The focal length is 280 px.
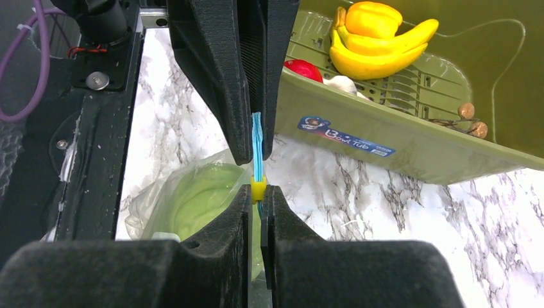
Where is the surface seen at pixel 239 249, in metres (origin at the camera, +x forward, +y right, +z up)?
(0.067, -0.008, -0.023)

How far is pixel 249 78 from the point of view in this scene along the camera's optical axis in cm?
14.2

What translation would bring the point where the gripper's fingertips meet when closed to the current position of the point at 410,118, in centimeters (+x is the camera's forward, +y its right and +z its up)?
(10.5, 13.3, 5.3)

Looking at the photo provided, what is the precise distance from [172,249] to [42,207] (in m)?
0.400

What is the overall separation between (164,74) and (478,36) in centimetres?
49.2

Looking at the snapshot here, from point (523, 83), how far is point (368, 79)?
0.206 meters

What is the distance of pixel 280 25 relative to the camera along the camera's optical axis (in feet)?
0.399

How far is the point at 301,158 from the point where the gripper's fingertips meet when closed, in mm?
262

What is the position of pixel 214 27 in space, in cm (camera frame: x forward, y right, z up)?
(11.2, -2.4, 5.2)

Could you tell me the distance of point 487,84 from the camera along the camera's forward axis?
43.8cm

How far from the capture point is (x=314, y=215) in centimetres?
38.1

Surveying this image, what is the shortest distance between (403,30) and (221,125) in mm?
429

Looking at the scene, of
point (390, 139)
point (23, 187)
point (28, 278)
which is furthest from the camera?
point (23, 187)

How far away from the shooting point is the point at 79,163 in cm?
35.4

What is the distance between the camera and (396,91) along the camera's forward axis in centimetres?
44.7

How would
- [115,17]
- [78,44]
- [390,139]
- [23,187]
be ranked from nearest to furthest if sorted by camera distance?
[390,139] < [23,187] < [115,17] < [78,44]

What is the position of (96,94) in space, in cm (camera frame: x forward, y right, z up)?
(38.9, -25.1, 8.7)

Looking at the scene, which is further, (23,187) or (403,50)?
(403,50)

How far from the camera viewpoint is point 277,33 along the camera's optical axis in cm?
12.3

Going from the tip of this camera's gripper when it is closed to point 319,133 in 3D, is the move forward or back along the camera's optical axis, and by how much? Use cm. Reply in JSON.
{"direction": "forward", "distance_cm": 19.5}

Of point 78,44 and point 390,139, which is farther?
point 78,44

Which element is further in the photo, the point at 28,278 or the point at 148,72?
the point at 148,72

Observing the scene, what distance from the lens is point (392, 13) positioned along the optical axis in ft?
1.360

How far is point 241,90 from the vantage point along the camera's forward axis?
5.00 inches

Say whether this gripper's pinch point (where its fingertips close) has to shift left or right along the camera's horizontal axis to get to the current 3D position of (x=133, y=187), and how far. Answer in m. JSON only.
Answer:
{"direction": "left", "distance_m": 0.174}

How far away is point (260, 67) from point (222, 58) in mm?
20

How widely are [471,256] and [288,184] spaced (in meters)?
0.284
